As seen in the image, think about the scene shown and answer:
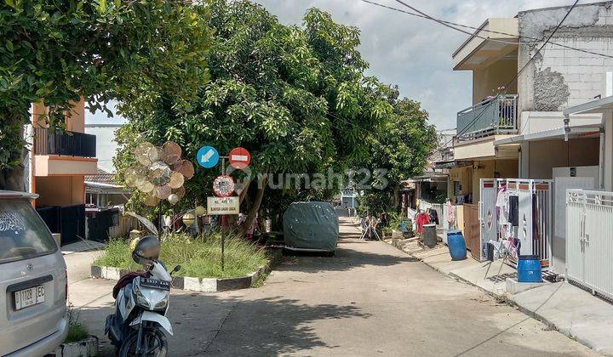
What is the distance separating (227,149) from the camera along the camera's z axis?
14.0m

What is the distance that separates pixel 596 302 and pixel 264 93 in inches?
352

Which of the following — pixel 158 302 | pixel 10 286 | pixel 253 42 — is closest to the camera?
pixel 10 286

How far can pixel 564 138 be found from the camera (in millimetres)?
10805

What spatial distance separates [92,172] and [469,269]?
550 inches

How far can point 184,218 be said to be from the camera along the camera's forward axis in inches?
591

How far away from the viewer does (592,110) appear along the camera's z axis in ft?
33.2

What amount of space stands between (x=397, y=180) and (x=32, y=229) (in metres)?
25.9

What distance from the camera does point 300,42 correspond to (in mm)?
15484

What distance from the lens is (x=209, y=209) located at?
1233 cm

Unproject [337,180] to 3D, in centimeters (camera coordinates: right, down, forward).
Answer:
(138, 9, 2478)

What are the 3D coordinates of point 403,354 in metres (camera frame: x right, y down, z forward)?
(1.14, 2.09, 6.62)

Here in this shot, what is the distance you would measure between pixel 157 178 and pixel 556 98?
35.8 ft

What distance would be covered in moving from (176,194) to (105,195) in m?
19.6

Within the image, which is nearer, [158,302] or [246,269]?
[158,302]

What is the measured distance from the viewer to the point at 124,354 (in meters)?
5.46

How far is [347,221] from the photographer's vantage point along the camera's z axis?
5188 cm

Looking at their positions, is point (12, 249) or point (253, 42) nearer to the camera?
point (12, 249)

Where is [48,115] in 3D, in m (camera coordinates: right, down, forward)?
(-2.67, -0.66, 5.79)

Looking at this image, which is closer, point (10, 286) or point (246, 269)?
point (10, 286)

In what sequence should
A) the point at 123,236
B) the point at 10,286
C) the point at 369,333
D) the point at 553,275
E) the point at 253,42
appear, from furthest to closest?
the point at 123,236, the point at 253,42, the point at 553,275, the point at 369,333, the point at 10,286

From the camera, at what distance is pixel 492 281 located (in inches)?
480

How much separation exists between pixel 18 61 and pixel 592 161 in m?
12.9
